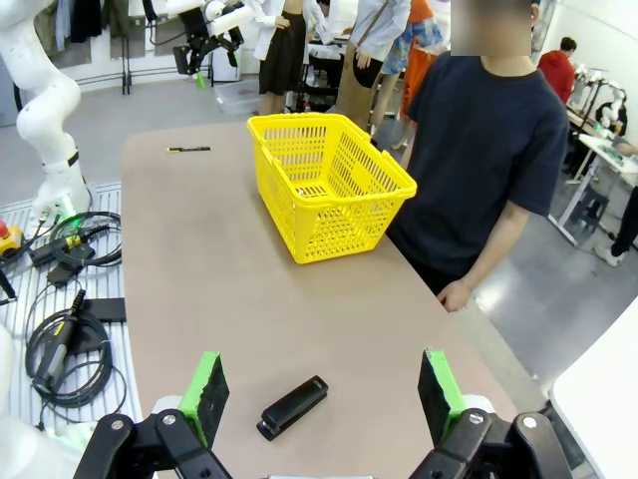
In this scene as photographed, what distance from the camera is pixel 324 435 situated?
19.37 inches

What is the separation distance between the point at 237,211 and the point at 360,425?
0.547m

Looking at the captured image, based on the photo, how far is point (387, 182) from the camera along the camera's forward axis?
74.7 centimetres

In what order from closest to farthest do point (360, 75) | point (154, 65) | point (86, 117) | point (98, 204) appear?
point (98, 204) → point (360, 75) → point (86, 117) → point (154, 65)

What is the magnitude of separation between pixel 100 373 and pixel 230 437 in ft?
1.142

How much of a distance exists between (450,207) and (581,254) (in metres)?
2.722

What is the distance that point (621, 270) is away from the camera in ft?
8.567

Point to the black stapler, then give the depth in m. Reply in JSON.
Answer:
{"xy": [291, 405], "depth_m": 0.482}

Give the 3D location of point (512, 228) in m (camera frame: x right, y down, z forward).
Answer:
(0.474, -0.050, 0.800)

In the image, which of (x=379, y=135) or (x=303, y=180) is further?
(x=379, y=135)

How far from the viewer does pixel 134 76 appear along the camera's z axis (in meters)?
3.435

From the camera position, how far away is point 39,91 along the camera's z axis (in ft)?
2.110

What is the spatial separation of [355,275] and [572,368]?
55.4 cm

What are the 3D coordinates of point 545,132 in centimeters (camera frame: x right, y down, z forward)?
(49.1, -25.2, 65.1)

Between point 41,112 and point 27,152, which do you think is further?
point 27,152

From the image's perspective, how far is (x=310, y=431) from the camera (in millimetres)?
493

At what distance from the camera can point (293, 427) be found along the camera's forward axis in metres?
0.494

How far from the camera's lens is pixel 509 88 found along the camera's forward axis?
66.7 cm
